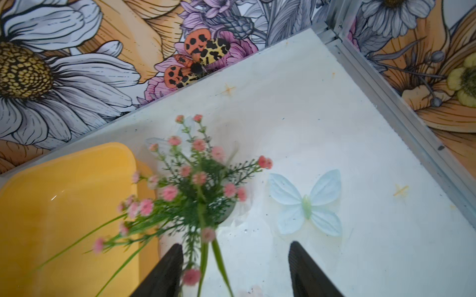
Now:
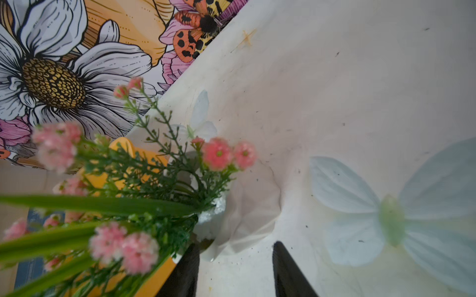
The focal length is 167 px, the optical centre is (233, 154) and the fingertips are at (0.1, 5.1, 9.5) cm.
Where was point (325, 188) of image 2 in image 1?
[277, 191]
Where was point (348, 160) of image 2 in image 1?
[288, 176]
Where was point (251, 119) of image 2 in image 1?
[231, 146]
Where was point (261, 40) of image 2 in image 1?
[240, 95]
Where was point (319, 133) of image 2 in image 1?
[274, 160]
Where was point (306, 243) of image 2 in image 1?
[266, 224]
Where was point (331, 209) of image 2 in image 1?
[279, 203]
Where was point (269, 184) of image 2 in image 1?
[246, 189]
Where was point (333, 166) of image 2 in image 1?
[281, 179]
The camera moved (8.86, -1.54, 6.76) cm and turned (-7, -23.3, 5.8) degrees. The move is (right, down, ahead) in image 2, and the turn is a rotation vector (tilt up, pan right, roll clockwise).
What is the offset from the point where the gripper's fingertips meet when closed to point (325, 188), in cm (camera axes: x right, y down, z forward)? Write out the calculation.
In image 1: (277, 191)
Lens distortion: small
Without the rotation = (277, 191) rotated by (7, 23.3, -5.8) degrees = (365, 166)
Shift in x = 365 − 325 = 40 px
Pixels from centre = 365 − 233 = 132 px
Depth = (focal length × move right − pixels from centre × move ahead) ÷ shift = (167 × 8.86 − 132 × 6.76) ÷ 40 = (1479.62 − 892.32) ÷ 40 = 587.3 ÷ 40 = 14.7 cm
Right of the camera ≈ 8.1 cm
Down from the camera ≈ 2.8 cm
Offset = (right, down, depth) − fingertips = (8.1, 2.8, 14.7) − (0.1, 5.1, 9.5) = (8.0, -2.3, 5.2) cm
Is that point where the fingertips would close? no
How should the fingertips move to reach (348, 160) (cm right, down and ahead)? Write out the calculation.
In image 1: (288, 176)
Lens distortion: small
Without the rotation = (288, 176) rotated by (7, 23.3, -5.8) degrees = (382, 147)
Shift in x = 382 − 348 = 34 px
Pixels from centre = 382 − 233 = 149 px
Depth = (focal length × move right − pixels from centre × move ahead) ÷ shift = (167 × 8.86 − 149 × 6.76) ÷ 34 = (1479.62 − 1007.24) ÷ 34 = 472.38 ÷ 34 = 13.9 cm
Right of the camera = (x − centre x) × depth ÷ focal length = (348 − 233) × 13.9 ÷ 167 = 9.6 cm
Down from the camera = (y − centre y) × depth ÷ focal length = (160 − 154) × 13.9 ÷ 167 = 0.5 cm
Offset = (right, down, depth) − fingertips = (9.6, 0.5, 13.9) − (0.1, 5.1, 9.5) = (9.5, -4.6, 4.4) cm
Is that point where the fingertips would close? no
